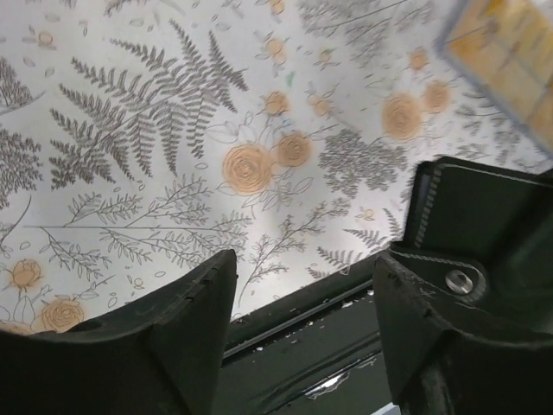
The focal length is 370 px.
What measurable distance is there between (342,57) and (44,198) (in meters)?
0.250

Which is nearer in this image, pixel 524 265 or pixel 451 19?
pixel 524 265

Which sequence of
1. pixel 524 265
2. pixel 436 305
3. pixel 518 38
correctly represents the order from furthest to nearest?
pixel 518 38 > pixel 524 265 > pixel 436 305

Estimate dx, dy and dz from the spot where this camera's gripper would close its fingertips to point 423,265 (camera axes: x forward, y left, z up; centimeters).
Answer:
(1.8, -5.8, -0.7)

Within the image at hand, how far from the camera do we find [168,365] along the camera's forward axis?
0.259 feet

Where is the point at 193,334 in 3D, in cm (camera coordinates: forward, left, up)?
(9.6, 2.1, -3.2)

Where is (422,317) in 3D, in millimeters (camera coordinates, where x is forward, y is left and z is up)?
(80, -33, -25)

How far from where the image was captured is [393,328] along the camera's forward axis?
0.355ft

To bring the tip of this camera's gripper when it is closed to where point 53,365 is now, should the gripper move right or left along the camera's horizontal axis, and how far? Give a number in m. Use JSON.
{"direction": "left", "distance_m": 0.039}

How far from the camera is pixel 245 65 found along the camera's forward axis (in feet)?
0.956

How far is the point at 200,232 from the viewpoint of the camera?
29.9 centimetres

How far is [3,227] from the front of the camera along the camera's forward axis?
0.268 metres

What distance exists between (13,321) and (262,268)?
0.594 feet

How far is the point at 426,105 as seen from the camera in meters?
0.333

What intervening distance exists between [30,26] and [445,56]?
1.070ft

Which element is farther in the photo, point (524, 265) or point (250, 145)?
point (250, 145)

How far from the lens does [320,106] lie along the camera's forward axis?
309 millimetres

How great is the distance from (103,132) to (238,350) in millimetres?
203

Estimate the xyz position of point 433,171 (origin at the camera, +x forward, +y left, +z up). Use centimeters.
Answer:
(15.8, -6.9, 1.6)

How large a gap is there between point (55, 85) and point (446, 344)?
0.289 metres

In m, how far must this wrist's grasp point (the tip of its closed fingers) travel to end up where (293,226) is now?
0.168

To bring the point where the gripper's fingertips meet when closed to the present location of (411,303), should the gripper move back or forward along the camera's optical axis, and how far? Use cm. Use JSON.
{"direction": "back", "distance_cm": 5.9}

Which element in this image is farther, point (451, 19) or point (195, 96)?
point (451, 19)

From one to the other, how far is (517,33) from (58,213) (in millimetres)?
433

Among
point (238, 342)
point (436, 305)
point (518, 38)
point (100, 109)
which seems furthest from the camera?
point (518, 38)

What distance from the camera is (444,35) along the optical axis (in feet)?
1.078

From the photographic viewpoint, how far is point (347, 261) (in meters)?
0.334
